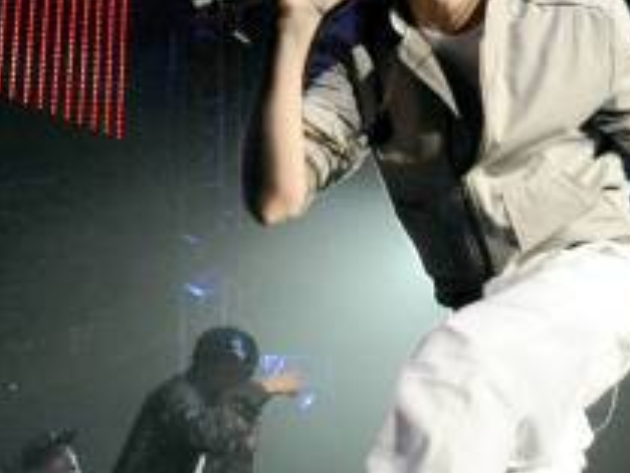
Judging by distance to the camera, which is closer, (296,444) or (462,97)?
(462,97)

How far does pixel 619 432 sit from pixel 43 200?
5.96 metres

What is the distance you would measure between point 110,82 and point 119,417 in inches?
150

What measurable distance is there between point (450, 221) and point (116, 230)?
37.6ft

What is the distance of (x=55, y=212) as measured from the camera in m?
12.9

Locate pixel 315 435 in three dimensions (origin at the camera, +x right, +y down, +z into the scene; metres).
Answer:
(0.00, 1.74, 11.44)

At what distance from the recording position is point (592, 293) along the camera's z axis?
6.00 feet

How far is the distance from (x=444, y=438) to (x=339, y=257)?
1058cm

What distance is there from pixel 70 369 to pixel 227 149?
2.34m

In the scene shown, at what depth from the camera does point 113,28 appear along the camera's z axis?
13.6 metres

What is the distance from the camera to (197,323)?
37.5 ft

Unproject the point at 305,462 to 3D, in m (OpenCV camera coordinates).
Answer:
(-0.08, 1.95, 11.27)

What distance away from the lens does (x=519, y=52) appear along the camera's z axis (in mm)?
1975

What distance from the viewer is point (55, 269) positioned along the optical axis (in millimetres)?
12704

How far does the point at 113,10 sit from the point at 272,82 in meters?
12.0

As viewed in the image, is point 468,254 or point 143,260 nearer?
point 468,254

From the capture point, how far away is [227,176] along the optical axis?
11.7 metres

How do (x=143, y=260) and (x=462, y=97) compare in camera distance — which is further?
(x=143, y=260)

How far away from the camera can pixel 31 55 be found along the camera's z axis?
505 inches

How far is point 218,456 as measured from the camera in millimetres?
4445

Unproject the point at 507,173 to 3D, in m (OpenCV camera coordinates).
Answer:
(0.29, -0.10, 1.95)
